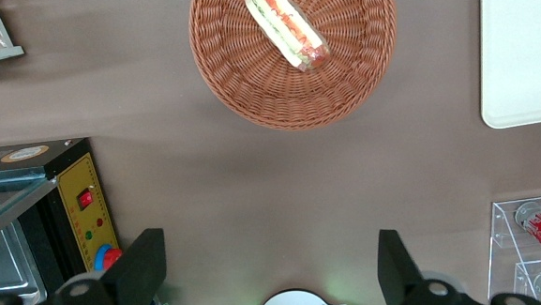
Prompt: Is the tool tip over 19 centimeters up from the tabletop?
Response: Yes

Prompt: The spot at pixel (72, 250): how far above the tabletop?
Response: 12.3 centimeters

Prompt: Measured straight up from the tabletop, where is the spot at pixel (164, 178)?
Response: 0.0 centimeters

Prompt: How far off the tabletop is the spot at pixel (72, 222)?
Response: 10.8 centimeters

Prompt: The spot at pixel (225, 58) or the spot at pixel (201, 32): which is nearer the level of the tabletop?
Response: The spot at pixel (225, 58)

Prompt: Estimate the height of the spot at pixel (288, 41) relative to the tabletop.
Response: 11.7 centimeters

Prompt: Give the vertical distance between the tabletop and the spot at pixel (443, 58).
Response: 0.0 centimeters

